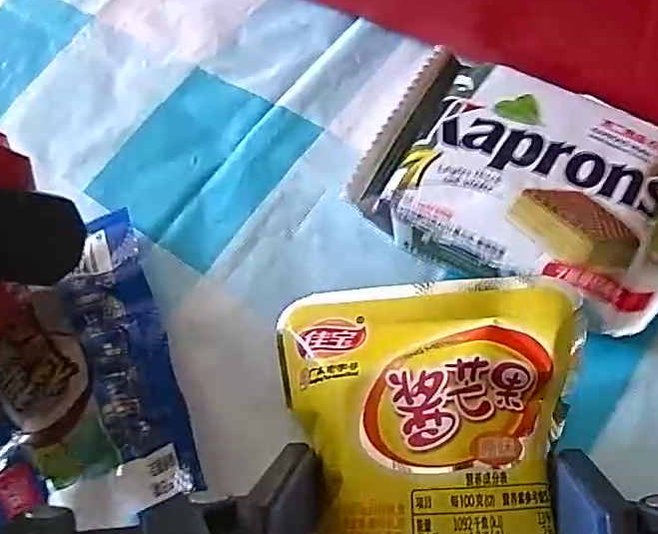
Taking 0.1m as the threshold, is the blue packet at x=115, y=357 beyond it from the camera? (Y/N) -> Y
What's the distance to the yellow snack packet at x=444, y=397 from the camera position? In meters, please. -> 0.135
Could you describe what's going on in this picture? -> Several packaged snacks are lying on a checkered cloth, and dark gripper fingers show along the bottom edge. A package with Chinese writing is at the bottom, near the fingers, with a Kaprons wafer packet above it and another packet off to the left. Something plain and red fills the top right corner.
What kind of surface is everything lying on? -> A checkered tablecloth
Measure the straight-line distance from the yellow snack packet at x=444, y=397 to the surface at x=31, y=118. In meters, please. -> 0.184
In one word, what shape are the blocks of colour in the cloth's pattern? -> Square
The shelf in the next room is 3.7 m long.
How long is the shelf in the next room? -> 3.7 m
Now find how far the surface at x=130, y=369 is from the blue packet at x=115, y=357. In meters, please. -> 0.005
